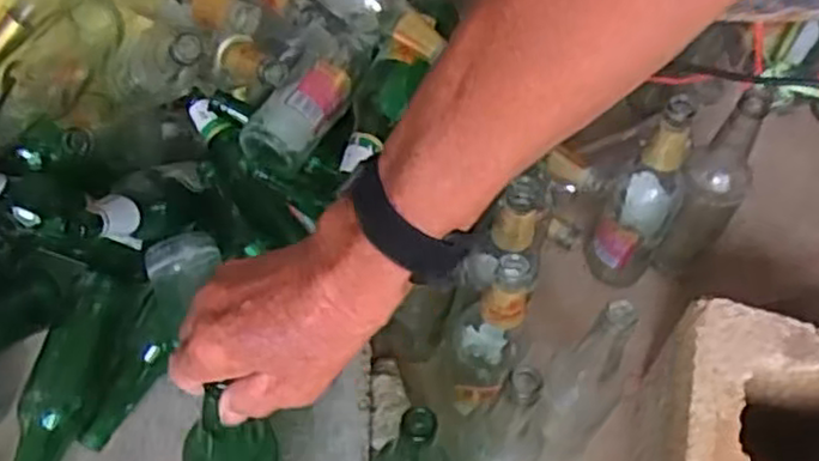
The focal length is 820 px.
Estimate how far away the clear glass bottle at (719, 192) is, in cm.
82.0
